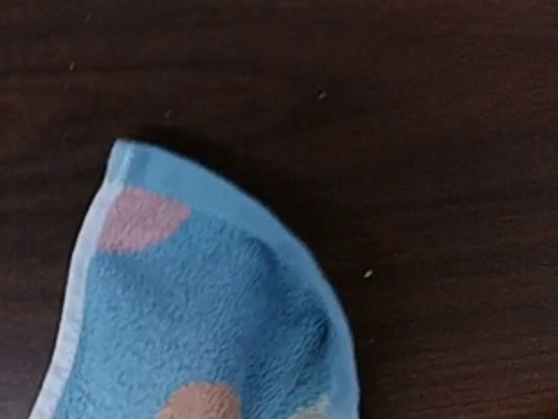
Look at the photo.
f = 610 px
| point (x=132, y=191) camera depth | 178 mm |
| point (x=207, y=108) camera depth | 183 mm |
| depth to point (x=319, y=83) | 183 mm |
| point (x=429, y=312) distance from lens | 180 mm |
